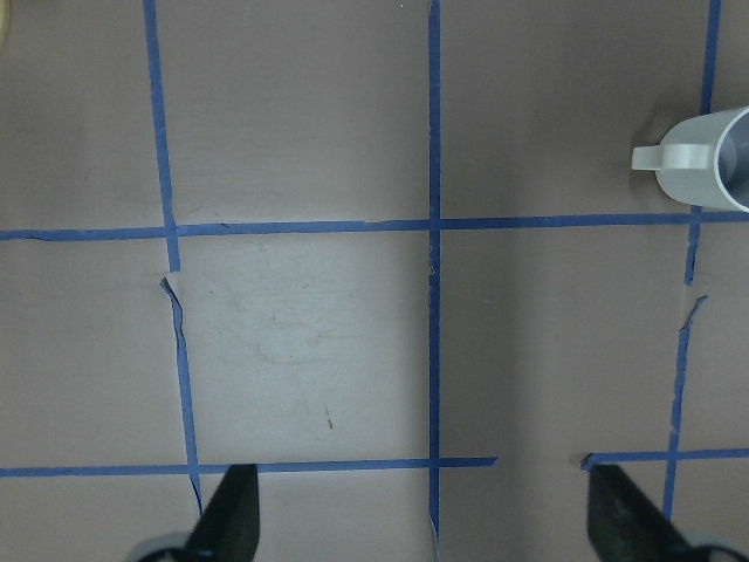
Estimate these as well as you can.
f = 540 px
Measure the sideways offset of the cup from the jaws. 230 mm right
Tell me whether the jaws would still fall short of the cup once pushed 100 mm along their axis. Return a boolean. true
My hand camera: how far up or down to the cup from my aim? 121 mm up
